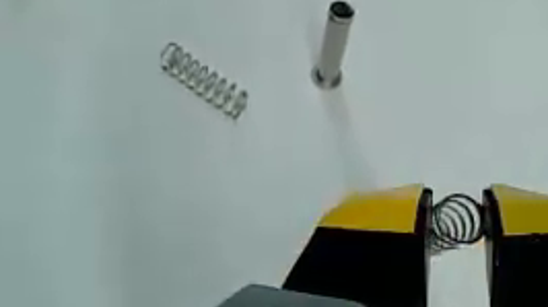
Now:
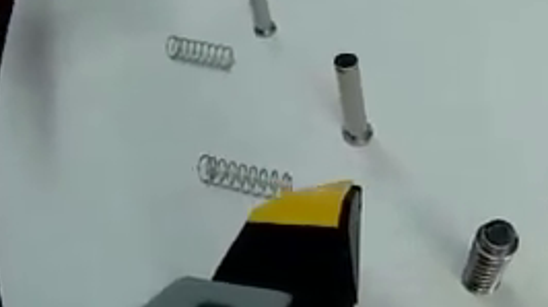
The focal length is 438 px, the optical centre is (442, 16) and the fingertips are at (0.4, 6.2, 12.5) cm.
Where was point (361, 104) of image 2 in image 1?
[341, 52]
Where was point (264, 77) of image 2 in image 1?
out of view
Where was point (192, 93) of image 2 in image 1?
out of view
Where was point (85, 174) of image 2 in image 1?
[52, 20]
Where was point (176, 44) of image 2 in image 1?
out of view
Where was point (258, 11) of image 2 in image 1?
out of view
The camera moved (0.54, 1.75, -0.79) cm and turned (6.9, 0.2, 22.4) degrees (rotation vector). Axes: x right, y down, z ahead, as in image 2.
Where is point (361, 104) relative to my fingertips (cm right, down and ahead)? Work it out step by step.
Match in image 1: (341, 52)
Lens distortion: small
With the camera's turn undone = (341, 52) rotated by (-6.9, -0.2, -22.4) degrees = (369, 142)
Disparity in y = 142 - 104 = 38 px
Pixels from centre = 142 - 16 = 126 px
Depth = (focal length · move down - pixels from centre · move ahead) / disparity = (438 · 1.75 - 126 · (-0.79)) / 38 = (766.5 - (-99.54)) / 38 = 866.04 / 38 = 22.8 cm
Right of the camera = (x - centre x) · depth / focal length = (361 - 442) · 22.8 / 438 = -4.2 cm
Down from the camera = (y - centre y) · depth / focal length = (104 - 16) · 22.8 / 438 = 4.6 cm
From the fingertips = (right, down, depth) - fingertips = (-4.2, 4.6, 22.8) - (0.4, 6.2, 12.5) = (-4.6, -1.6, 10.3) cm
Would the fingertips close on that exact spot? no
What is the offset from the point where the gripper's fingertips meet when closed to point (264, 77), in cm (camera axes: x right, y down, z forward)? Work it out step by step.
Match in image 1: out of view, so can't triangulate
Estimated depth ≈ 27.4 cm
Right of the camera ≈ -11.9 cm
Down from the camera ≈ 4.1 cm
From the fingertips = (right, down, depth) - fingertips = (-11.9, 4.1, 27.4) - (0.4, 6.2, 12.5) = (-12.3, -2.1, 14.9) cm
Would the fingertips close on that exact spot? no
